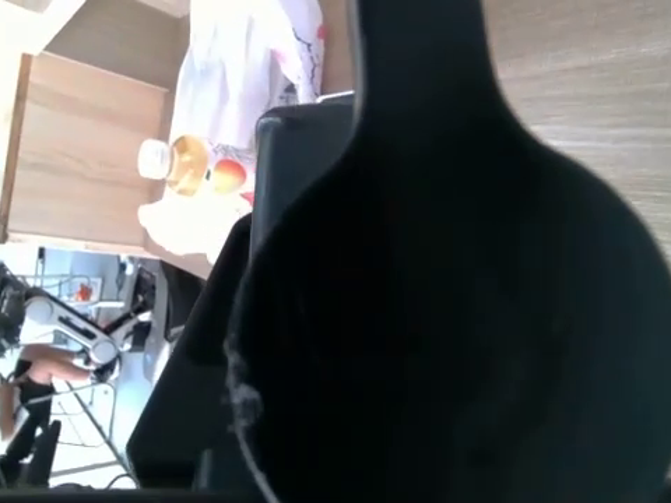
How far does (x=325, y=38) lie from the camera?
0.564 m

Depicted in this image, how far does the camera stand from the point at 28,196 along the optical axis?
78.0 centimetres

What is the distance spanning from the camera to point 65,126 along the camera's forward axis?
0.802 meters

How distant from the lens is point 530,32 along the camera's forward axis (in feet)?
1.266

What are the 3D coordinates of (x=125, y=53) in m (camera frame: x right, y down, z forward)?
(-0.403, -0.380, 0.834)

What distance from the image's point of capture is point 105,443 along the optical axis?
2.886 m

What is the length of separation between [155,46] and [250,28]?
39.1cm

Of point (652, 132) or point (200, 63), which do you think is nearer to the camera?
point (652, 132)

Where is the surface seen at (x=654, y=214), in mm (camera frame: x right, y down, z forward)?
(205, -24, 310)

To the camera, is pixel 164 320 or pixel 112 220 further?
pixel 164 320

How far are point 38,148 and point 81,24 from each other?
9.39 inches

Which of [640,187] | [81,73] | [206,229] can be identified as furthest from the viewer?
[81,73]

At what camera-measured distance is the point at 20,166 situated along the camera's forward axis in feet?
2.511

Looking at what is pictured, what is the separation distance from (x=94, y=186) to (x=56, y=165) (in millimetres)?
75

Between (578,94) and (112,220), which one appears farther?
(112,220)

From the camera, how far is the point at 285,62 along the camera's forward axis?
0.522m

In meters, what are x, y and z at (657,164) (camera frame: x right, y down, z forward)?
(0.208, -0.057, 0.312)

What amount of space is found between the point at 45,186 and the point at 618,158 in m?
0.868

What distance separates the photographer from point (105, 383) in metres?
2.875

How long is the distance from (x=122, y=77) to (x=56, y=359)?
8.264 feet

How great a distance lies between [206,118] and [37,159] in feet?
1.300

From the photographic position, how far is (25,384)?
2706 mm

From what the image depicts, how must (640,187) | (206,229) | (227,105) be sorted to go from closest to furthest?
(640,187) < (206,229) < (227,105)
